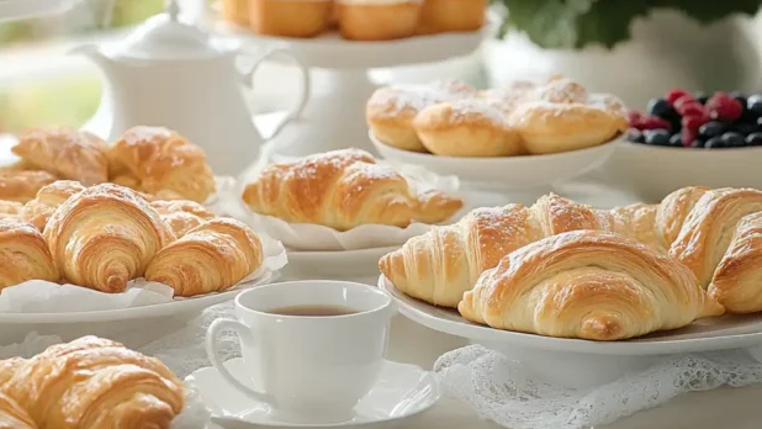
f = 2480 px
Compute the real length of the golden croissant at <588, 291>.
0.16 m

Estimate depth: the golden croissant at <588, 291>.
1.55 m

